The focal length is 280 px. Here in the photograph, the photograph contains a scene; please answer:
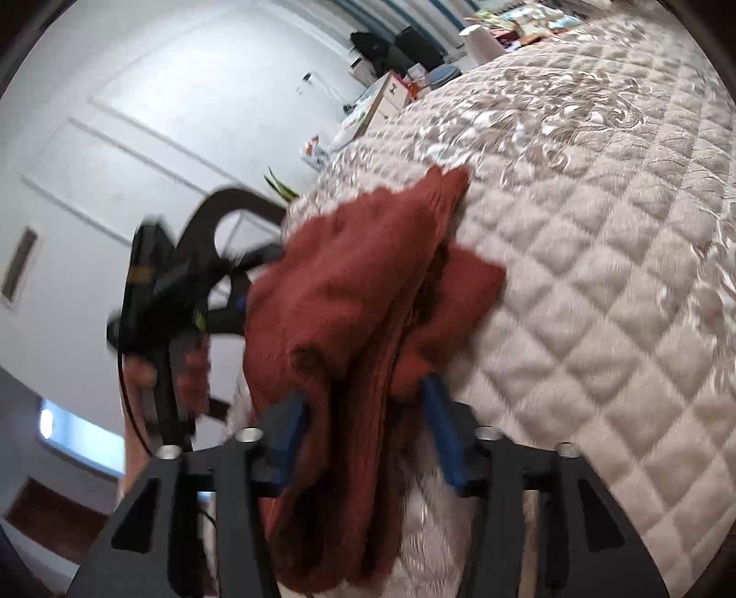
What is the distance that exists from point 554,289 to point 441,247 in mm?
78

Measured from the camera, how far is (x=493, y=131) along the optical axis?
0.20 m

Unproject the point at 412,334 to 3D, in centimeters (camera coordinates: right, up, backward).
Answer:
(2.4, -1.3, -14.5)

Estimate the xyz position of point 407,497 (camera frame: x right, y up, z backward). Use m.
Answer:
(0.023, -0.103, -0.129)

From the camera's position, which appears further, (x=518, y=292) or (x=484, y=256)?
(x=484, y=256)

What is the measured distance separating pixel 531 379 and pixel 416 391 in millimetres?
56

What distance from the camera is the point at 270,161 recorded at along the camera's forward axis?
1.56 metres

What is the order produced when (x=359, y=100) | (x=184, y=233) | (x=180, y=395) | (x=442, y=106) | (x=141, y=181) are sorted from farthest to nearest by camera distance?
(x=359, y=100), (x=141, y=181), (x=184, y=233), (x=442, y=106), (x=180, y=395)

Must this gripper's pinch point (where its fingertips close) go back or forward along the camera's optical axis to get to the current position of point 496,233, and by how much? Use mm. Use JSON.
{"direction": "forward", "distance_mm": 30}

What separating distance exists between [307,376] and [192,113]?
76.34 inches

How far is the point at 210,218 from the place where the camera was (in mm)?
430

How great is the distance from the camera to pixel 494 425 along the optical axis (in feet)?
0.38

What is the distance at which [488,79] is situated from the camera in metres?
0.23

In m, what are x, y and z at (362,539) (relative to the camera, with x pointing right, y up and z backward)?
(-0.002, -0.123, -0.115)

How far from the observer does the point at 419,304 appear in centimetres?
15.7

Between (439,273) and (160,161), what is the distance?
1.67 metres

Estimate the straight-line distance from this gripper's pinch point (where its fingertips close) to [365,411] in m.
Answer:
0.01

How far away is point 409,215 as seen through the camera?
0.15 metres

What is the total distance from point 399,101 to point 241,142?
1.48m

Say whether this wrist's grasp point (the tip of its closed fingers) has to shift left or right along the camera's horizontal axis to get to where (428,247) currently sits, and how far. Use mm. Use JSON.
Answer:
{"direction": "right", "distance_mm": 34}

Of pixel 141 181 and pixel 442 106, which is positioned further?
pixel 141 181

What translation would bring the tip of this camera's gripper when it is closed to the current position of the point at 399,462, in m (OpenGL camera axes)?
(0.018, -0.050, -0.014)

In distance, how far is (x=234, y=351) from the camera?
1.41 m

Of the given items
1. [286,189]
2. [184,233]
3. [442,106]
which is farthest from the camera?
[286,189]

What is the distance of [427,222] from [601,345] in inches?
4.38

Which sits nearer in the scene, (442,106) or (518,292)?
(518,292)

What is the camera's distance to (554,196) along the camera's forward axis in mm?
134
